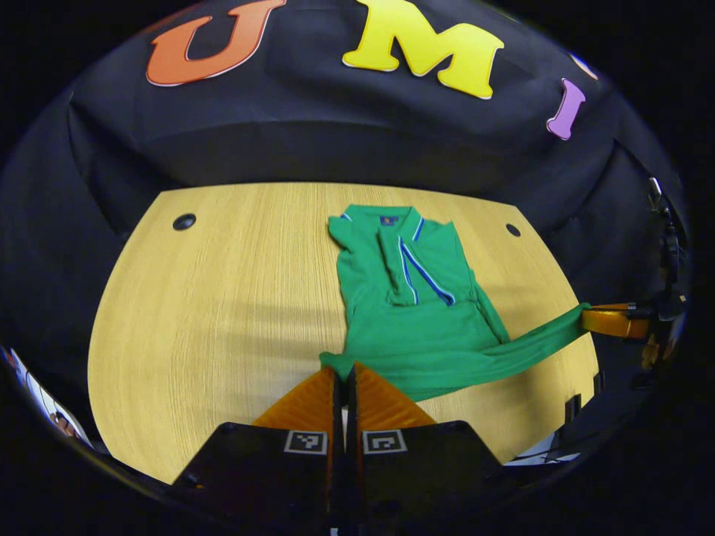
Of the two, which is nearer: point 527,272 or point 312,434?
point 312,434

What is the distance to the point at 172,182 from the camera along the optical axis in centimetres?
41.7

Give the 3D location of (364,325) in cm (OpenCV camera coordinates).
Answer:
(0.9, 8.0, 28.2)

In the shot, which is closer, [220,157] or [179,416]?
[179,416]

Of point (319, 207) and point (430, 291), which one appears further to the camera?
point (319, 207)

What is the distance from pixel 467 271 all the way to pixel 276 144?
0.434m

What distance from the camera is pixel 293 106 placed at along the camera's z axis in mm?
313

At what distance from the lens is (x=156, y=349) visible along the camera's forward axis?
21.9cm

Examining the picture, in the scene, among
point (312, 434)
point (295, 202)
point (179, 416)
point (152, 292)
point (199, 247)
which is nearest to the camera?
point (312, 434)

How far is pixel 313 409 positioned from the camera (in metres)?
0.088

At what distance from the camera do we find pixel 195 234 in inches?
14.54

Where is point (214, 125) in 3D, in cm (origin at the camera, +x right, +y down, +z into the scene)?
(-26.3, -30.7, 30.8)

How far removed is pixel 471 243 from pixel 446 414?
1.167 ft

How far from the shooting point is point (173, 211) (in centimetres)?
40.0

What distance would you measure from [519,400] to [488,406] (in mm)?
67

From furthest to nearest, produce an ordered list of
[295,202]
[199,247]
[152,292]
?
[295,202] → [199,247] → [152,292]

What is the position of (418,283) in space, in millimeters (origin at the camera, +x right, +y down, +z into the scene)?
(88, 25, 333)

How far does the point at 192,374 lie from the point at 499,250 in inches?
23.14

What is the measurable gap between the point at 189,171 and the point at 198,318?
0.401 metres

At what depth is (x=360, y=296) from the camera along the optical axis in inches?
12.03

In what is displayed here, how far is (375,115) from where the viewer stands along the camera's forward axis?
1.171 ft

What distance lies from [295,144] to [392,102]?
0.679 feet

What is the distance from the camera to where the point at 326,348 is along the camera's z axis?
0.267 meters
